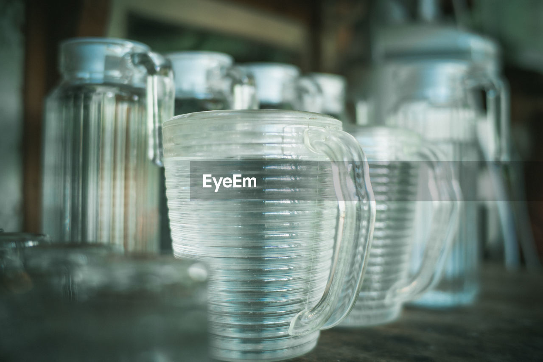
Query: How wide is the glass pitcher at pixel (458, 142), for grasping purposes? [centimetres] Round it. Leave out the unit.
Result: 11
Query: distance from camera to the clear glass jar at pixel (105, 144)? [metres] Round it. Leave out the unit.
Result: 0.60
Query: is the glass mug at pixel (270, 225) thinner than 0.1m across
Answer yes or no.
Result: No.
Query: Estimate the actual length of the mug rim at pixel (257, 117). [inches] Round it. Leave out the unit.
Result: 5
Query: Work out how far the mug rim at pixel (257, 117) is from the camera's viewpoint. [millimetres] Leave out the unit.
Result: 481
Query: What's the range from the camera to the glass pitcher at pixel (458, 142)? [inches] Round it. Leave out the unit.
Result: 28
